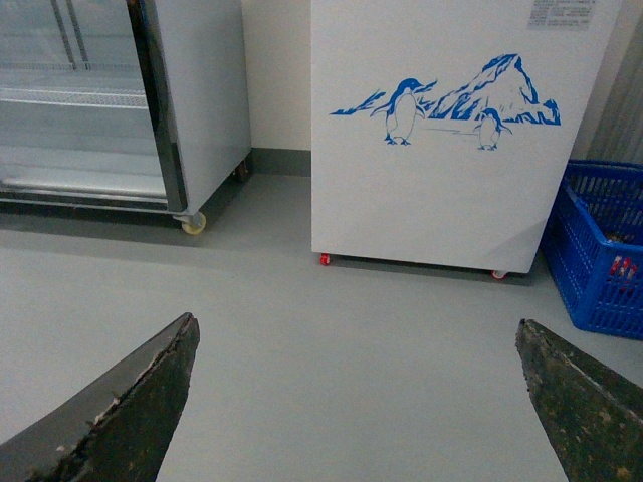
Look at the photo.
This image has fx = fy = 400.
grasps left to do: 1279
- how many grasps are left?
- There are 1279 grasps left to do.
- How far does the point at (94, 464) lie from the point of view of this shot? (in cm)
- Seen from the camera, the point at (94, 464) lies at a depth of 6.2 cm.
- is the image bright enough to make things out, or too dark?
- bright enough
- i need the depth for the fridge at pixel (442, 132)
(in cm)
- The fridge at pixel (442, 132) lies at roughly 74.1 cm from the camera.
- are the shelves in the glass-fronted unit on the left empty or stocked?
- they look empty
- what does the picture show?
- A grey floor with a glass-fronted shelved unit on the left, a white appliance with a blue penguin and mountain design, a blue plastic basket on the right, and two dark gripper fingers in the foreground.
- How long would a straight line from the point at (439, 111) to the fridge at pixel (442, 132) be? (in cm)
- The straight-line distance between the point at (439, 111) and the fridge at pixel (442, 132) is 3.7 cm.
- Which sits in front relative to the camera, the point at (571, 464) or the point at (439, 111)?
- When the point at (571, 464) and the point at (439, 111) are compared by distance to the camera, the closer is the point at (571, 464).
